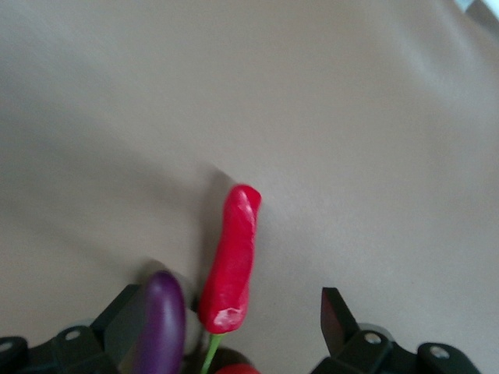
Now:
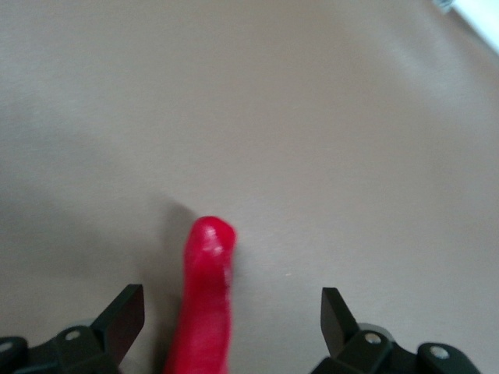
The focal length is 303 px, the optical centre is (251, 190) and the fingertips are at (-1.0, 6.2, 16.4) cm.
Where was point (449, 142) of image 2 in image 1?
[449, 130]
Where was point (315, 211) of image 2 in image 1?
[326, 182]
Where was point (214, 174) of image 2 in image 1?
[248, 149]
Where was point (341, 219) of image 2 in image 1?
[347, 189]
